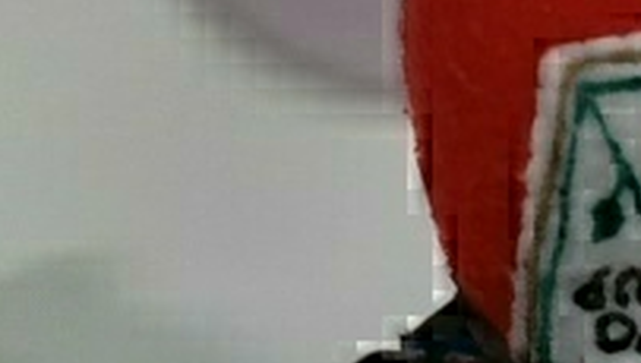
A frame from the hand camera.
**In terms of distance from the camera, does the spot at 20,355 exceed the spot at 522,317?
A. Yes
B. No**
A. Yes

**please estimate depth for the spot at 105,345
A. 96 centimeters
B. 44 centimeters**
B. 44 centimeters

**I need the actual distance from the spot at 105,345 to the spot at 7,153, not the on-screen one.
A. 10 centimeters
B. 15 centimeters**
A. 10 centimeters

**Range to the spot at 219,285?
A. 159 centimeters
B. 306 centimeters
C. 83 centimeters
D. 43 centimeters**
D. 43 centimeters

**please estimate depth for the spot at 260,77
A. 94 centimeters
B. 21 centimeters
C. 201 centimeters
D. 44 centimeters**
D. 44 centimeters

